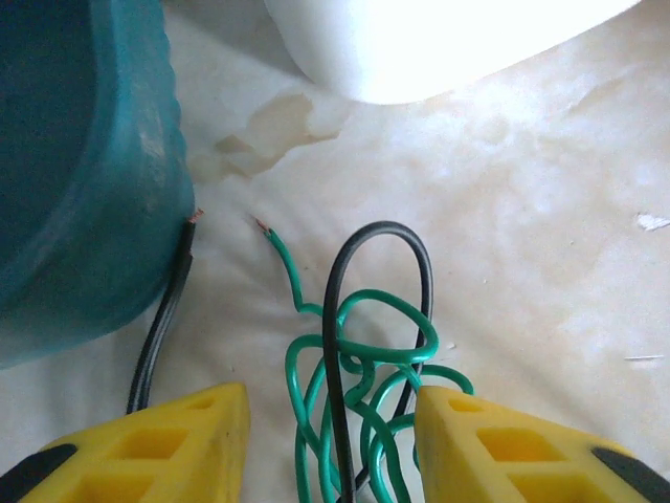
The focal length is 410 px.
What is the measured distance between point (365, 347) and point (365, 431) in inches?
1.14

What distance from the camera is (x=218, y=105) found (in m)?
0.159

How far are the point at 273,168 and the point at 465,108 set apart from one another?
0.071 m

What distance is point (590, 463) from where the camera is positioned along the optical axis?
0.197ft

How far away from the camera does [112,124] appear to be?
0.080 meters

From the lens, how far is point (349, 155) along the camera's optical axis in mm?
145

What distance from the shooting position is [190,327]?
0.445ft

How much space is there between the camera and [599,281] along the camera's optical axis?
122 millimetres

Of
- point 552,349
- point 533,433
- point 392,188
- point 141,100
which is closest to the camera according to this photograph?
point 533,433

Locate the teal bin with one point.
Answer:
(73, 168)

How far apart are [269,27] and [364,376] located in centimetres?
14.1

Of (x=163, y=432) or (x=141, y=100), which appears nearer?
(x=163, y=432)

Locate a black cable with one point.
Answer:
(333, 314)

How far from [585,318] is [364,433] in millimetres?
73

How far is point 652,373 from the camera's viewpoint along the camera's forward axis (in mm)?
113

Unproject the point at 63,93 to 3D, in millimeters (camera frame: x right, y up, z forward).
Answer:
(-105, 64, 161)

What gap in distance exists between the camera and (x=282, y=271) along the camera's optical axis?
0.137m

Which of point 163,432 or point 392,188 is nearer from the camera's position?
point 163,432

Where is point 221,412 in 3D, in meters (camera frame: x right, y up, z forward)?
(-0.020, -0.029, 0.076)
